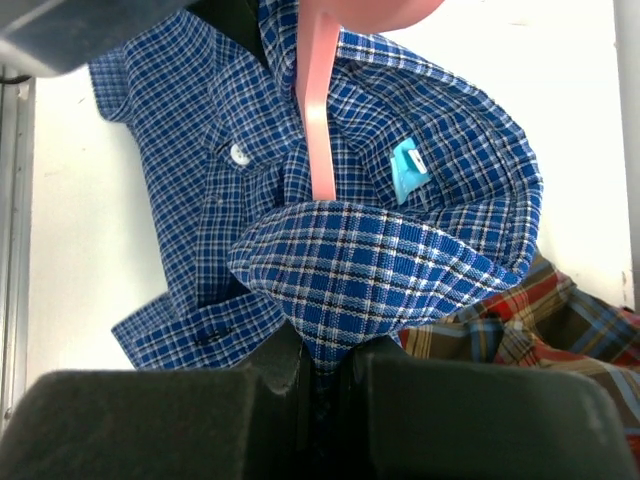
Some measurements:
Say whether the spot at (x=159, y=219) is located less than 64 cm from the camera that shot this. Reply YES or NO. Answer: YES
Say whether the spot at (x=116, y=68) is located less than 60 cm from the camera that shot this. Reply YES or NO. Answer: YES
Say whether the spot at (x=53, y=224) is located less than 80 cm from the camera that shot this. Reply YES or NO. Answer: YES
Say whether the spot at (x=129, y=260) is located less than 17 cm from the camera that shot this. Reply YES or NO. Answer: NO
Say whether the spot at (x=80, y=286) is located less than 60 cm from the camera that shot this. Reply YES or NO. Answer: YES
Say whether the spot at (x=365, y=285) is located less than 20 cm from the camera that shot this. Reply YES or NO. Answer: YES
